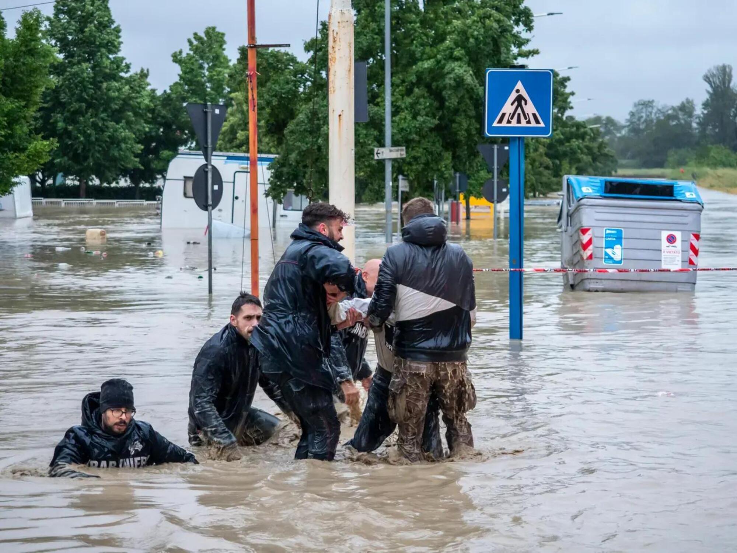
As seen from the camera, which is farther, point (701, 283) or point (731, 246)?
point (731, 246)

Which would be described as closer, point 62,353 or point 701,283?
point 62,353

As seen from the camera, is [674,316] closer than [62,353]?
No

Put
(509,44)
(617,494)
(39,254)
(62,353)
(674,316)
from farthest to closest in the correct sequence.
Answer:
(509,44)
(39,254)
(674,316)
(62,353)
(617,494)

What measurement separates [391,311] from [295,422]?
3.55 ft

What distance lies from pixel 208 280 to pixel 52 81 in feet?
62.8

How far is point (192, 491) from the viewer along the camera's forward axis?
642 centimetres

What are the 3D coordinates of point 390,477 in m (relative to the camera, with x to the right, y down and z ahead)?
(0.13, 1.17, 6.86)

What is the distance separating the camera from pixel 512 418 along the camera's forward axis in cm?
883

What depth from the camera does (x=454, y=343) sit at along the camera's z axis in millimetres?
7035

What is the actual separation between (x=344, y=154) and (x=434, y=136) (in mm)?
26476

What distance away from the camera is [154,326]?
47.5ft

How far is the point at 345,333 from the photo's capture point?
7.98m

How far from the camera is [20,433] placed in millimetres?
8414

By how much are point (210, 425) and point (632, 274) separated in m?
13.0

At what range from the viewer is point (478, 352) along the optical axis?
12.3m

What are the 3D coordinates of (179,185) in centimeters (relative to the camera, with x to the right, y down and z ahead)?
(-698, -336, 4362)

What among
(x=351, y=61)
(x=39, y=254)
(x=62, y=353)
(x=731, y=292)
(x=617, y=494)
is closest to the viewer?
(x=617, y=494)

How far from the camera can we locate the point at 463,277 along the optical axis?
7039mm

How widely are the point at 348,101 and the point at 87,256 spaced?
19.3 metres

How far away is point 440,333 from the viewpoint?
702 centimetres

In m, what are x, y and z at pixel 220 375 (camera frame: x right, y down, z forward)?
(-0.89, 0.60, 7.13)

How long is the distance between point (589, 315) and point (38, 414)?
869cm
